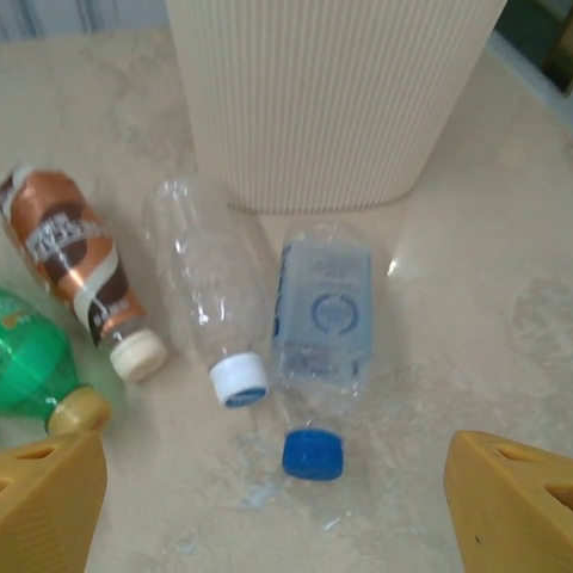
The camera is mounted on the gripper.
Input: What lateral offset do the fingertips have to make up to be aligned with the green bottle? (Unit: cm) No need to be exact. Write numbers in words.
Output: fifteen centimetres to the left
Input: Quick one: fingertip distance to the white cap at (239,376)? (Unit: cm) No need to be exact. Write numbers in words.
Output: seventeen centimetres
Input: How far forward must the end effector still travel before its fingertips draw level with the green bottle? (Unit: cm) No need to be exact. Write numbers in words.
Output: thirteen centimetres
